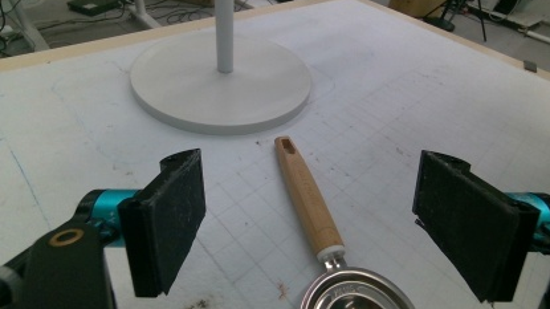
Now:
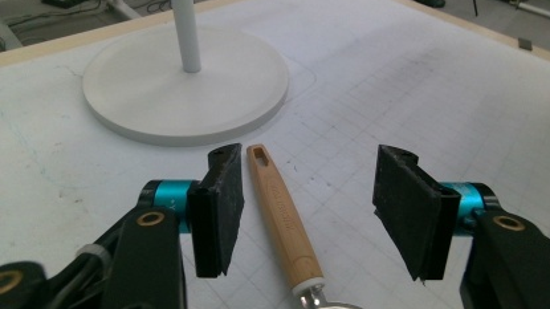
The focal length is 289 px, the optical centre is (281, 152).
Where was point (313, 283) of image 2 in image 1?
[335, 249]
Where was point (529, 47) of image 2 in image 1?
[534, 69]
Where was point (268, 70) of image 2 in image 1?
[293, 75]
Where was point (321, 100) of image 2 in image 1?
[340, 103]
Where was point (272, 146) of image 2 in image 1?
[296, 139]
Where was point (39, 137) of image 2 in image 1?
[93, 119]
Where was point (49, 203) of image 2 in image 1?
[105, 174]
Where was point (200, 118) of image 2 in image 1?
[234, 111]
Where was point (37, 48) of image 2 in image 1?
[88, 45]
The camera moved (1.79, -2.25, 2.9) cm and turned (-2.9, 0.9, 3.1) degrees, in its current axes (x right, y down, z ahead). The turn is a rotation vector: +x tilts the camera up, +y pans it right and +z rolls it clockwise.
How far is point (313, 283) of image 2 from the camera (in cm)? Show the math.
Match in image 1: (335, 249)
Lens distortion: small
Without the rotation = (335, 249) rotated by (2.9, -0.9, -3.1) degrees = (334, 230)
Parallax in y = 230 - 283 = -53 px
Pixels from centre = 230 - 152 = 78 px
Depth = (focal length * move down - pixels from centre * move ahead) / parallax = (289 * (-2.25) - 78 * 2.9) / (-53) = (-650.25 - 226.2) / (-53) = -876.45 / (-53) = 16.5 cm
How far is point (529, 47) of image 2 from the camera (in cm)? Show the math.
Match in image 1: (534, 69)
Lens distortion: small
Without the rotation = (534, 69) rotated by (2.9, -0.9, -3.1) degrees = (525, 41)
Parallax in y = 41 - 47 = -6 px, too small to triangulate
Depth ≈ 48.7 cm
